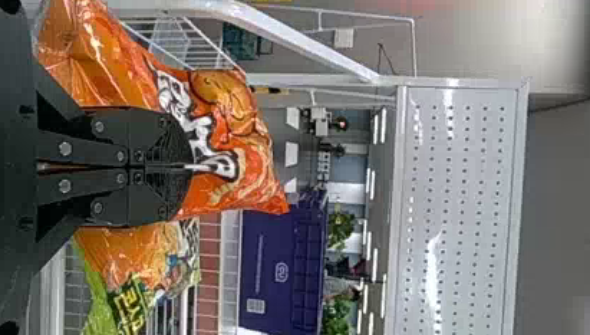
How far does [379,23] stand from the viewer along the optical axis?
80.10 inches

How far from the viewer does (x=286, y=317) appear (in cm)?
117.6

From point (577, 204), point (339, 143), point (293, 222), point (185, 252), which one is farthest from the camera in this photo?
point (339, 143)

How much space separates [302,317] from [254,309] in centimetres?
18.6

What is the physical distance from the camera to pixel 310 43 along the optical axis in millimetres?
358

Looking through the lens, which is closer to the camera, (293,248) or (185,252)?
(185,252)

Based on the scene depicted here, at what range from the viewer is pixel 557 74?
6.228 feet

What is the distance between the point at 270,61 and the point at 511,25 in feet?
5.212

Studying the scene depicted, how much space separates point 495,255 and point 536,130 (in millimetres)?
2518

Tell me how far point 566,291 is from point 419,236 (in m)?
2.251

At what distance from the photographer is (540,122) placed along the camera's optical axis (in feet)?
7.736

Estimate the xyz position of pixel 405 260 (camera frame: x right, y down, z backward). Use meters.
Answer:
(0.178, 0.150, -0.498)

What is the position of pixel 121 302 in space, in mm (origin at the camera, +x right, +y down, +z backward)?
(-178, 138, -316)

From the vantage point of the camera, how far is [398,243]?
19.55 inches

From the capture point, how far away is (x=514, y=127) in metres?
0.471

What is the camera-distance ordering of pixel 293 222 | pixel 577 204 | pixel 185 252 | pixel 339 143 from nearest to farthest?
1. pixel 185 252
2. pixel 293 222
3. pixel 577 204
4. pixel 339 143

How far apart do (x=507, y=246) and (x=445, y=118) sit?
0.736 ft

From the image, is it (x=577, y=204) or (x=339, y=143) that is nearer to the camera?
(x=577, y=204)

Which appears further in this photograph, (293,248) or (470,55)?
(470,55)

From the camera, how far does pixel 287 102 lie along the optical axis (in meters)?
2.498

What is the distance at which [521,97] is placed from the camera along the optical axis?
0.469 m

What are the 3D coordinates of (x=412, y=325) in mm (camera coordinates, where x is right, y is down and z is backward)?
(201, 269, -525)

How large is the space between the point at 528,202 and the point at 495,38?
1327 millimetres
